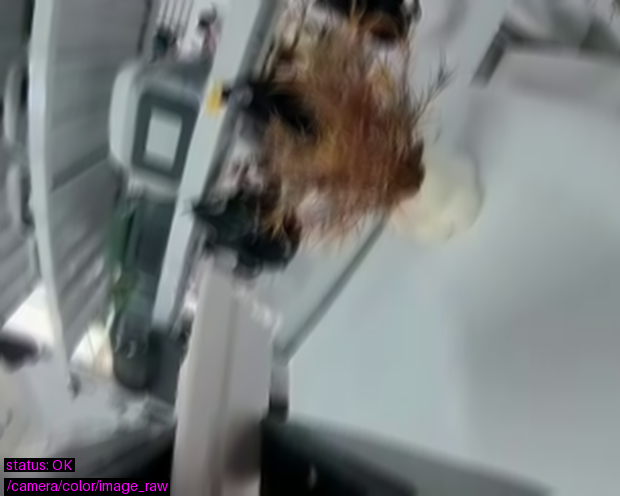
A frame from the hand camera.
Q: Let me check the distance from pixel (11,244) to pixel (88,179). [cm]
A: ~64.1 cm
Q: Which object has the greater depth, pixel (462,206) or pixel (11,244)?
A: Pixel (11,244)
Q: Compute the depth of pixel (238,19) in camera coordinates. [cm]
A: ~48.6 cm
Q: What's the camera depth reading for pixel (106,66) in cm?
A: ~76.5 cm
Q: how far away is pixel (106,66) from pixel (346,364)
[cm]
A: ~106.8 cm
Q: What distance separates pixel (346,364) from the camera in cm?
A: ~48.5 cm
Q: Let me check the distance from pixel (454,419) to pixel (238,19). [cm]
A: ~66.1 cm
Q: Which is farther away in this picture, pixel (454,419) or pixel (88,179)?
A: Pixel (88,179)
